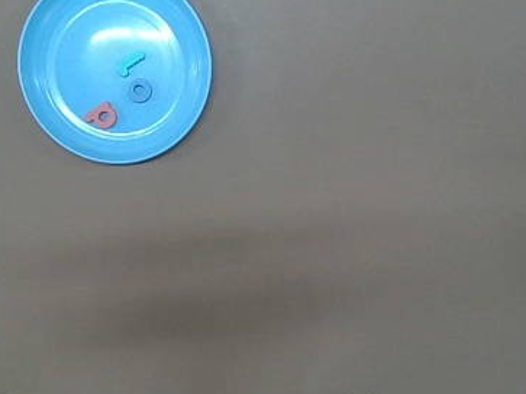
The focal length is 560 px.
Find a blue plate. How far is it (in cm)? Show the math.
Position in the image: (74, 32)
Opposite edges: (18, 65), (212, 65)
Size in the image = 212 - 18 = 194 px
Physical size: about 19.8 cm
Distance from the camera = focal length * physical size / size in the image = 560 * 19.8 / 194 = 57.2 cm
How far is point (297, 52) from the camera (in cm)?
59.9
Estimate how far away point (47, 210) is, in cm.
62.4
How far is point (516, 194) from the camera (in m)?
0.64
